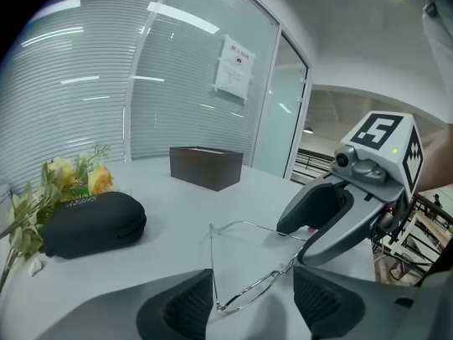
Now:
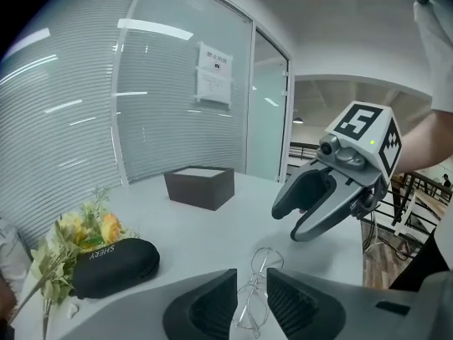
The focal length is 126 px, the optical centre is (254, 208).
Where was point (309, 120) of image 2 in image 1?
[319, 131]
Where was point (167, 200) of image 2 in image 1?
[168, 176]
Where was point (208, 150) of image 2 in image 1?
[217, 142]
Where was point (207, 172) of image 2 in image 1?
[215, 151]
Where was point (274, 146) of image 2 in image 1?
[281, 152]
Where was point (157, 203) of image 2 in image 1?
[157, 177]
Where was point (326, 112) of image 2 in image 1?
[338, 126]
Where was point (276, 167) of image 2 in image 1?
[281, 171]
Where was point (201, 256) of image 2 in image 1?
[194, 230]
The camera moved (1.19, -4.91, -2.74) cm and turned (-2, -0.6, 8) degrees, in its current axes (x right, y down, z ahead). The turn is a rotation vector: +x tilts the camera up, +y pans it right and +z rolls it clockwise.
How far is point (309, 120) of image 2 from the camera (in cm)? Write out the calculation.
Match in image 1: (319, 131)
Lens distortion: too large to triangulate
Depth by eye ≈ 347.4 cm
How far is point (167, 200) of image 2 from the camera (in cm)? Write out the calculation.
Match in image 1: (168, 176)
Lens distortion: too large to triangulate
Depth by eye ≈ 39.9 cm
